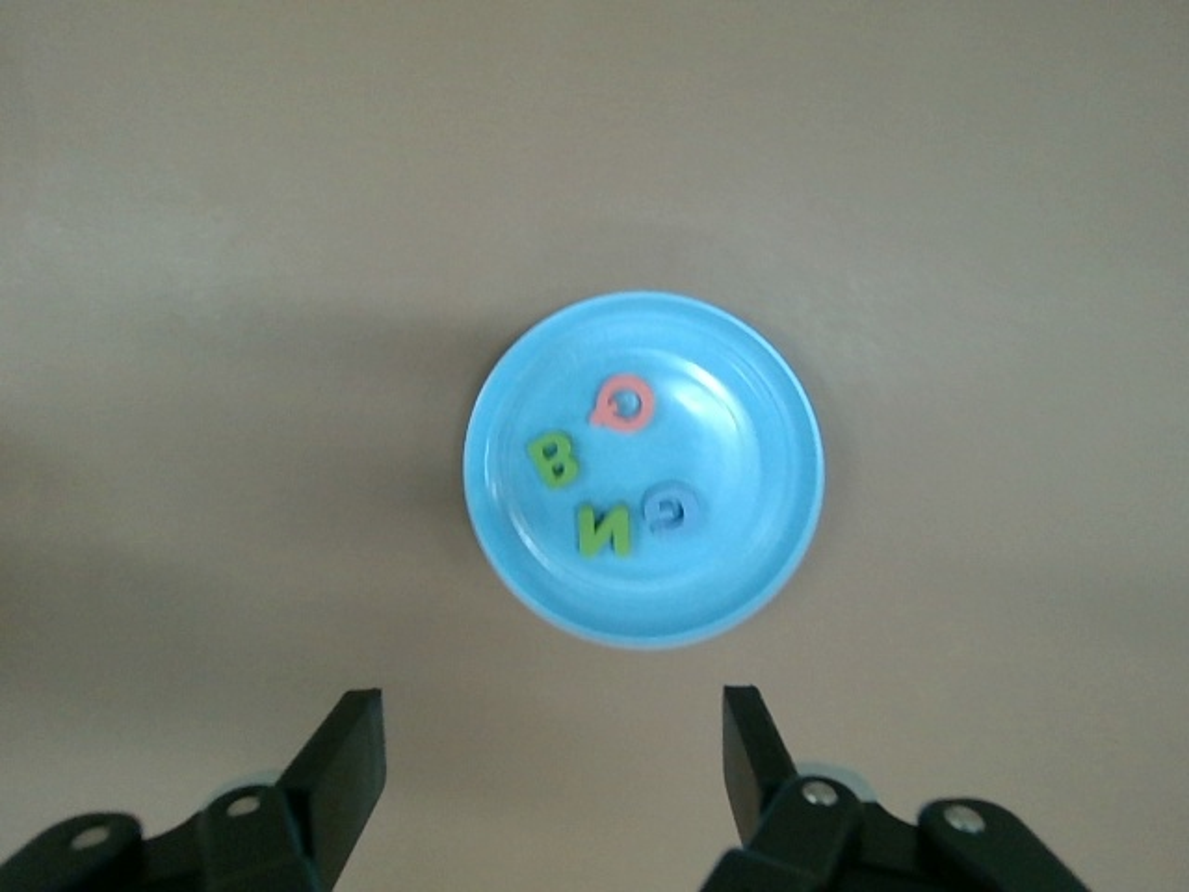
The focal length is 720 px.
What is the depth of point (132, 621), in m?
0.464
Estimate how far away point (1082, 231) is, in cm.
38.1
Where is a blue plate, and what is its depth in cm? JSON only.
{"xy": [645, 465], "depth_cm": 41.5}
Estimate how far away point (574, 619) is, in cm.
41.6
